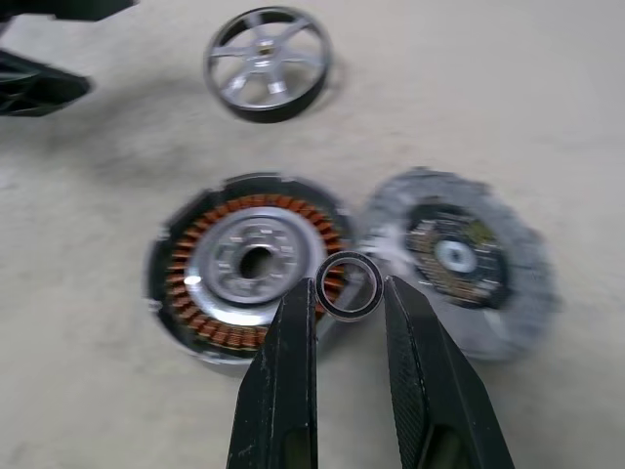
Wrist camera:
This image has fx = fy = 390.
(1) What distance separates the surface at [391, 233] from the camera?
Solution: 0.161 m.
(2) Work out how far the surface at [44, 258] is from the camera's viewpoint.
Solution: 0.201 m.
(3) What is the distance between the surface at [229, 188] and the surface at [214, 396], measured point to point?
Solution: 0.090 m.
(4) What's the distance to the surface at [250, 288] from the camera position?
Solution: 0.152 m.
